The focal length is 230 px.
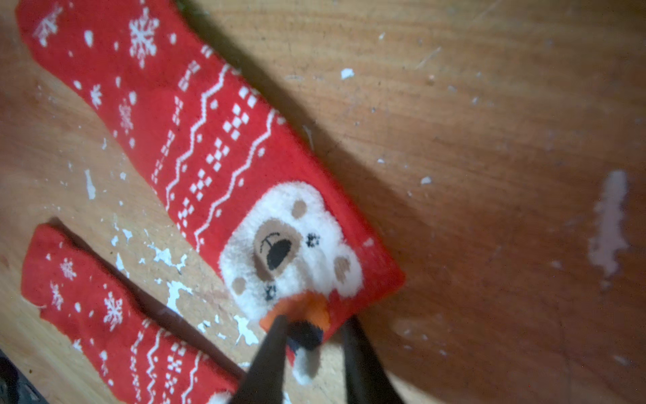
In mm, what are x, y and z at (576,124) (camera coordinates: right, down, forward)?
(74, -19, 64)

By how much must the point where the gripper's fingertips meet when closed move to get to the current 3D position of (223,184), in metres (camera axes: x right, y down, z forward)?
(-0.043, -0.056, 0.009)

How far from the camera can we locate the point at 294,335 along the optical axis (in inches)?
3.48

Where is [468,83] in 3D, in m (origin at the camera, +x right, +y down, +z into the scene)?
(0.049, -0.034, 0.072)

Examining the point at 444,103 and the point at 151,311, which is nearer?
the point at 444,103

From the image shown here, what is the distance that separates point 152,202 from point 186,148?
49mm

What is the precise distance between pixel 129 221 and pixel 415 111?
0.564 feet

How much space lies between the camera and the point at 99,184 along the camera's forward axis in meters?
0.150

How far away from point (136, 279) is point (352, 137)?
16.1cm

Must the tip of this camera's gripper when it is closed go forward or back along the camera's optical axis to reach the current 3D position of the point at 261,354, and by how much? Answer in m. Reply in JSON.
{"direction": "back", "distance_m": 0.023}

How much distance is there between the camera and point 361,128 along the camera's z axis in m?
0.086

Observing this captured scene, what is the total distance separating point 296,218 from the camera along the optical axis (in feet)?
0.300

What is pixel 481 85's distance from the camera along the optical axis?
7.1 cm

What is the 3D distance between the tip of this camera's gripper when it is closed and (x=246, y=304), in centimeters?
3.2

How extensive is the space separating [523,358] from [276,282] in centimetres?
8.9

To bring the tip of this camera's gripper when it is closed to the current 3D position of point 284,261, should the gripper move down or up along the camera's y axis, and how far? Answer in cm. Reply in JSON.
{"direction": "up", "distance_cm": 2.6}

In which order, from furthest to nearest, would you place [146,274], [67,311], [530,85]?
[67,311] > [146,274] > [530,85]

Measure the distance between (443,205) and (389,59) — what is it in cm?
5.2

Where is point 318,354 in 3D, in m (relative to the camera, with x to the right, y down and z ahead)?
(0.001, 0.059, 0.092)

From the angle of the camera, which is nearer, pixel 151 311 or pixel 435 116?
pixel 435 116

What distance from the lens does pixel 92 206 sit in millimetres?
157

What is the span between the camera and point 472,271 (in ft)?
0.255

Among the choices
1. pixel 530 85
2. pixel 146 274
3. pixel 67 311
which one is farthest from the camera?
pixel 67 311

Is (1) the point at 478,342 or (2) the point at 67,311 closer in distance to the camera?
(1) the point at 478,342

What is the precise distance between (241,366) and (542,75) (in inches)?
6.68

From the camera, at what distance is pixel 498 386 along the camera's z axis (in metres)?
0.079

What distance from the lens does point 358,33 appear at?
8.2cm
